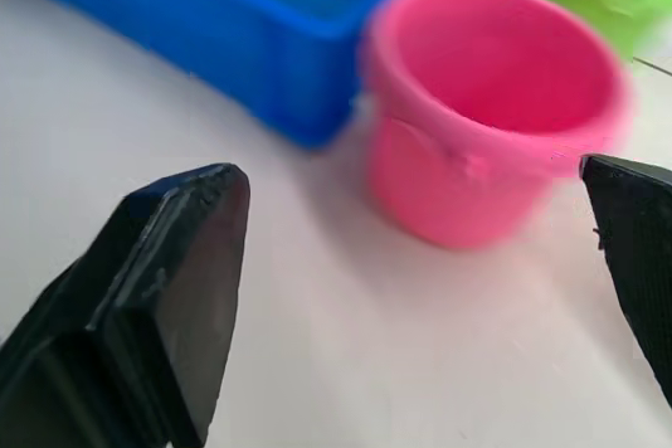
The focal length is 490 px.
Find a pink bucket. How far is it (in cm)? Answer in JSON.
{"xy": [457, 121], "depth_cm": 18.2}
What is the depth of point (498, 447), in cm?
19.1
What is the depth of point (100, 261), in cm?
6.0
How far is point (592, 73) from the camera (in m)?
0.227
